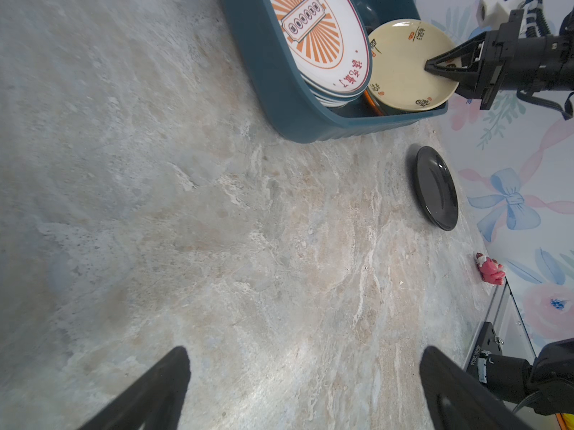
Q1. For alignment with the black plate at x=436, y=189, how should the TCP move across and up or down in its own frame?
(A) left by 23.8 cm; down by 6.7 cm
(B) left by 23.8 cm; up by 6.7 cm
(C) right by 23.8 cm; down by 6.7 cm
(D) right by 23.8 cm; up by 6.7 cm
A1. (C) right by 23.8 cm; down by 6.7 cm

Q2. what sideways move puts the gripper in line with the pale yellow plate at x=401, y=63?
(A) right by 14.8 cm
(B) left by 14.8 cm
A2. (A) right by 14.8 cm

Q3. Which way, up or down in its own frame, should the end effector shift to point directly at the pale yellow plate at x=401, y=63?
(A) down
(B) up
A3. (B) up

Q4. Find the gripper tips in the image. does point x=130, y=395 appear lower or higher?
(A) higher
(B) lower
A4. (B) lower

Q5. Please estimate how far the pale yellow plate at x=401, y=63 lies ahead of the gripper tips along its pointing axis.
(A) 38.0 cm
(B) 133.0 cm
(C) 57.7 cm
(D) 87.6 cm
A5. (A) 38.0 cm

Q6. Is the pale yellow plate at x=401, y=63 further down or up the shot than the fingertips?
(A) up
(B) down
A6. (A) up

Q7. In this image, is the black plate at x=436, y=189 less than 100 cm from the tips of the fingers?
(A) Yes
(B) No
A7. (A) Yes

